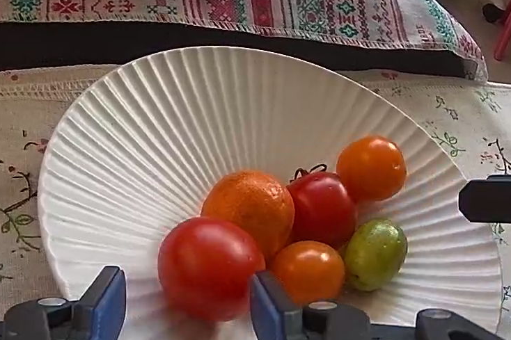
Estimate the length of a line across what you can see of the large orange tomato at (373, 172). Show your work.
Physical span ≈ 3.2 cm
Endpoints: (357, 140), (387, 198)
Apparent span = √((387 − 357)² + (198 − 140)²) = 65 px
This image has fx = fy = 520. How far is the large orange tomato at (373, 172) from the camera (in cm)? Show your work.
Distance = focal length × physical span ÷ apparent span = 520 × 3.2 ÷ 65 = 25.6 cm
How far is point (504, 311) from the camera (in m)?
0.244
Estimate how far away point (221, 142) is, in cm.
26.5
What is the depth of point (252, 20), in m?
0.325
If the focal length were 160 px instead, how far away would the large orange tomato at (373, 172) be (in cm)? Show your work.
Distance = focal length × physical span ÷ apparent span = 160 × 3.2 ÷ 65 = 7.9 cm
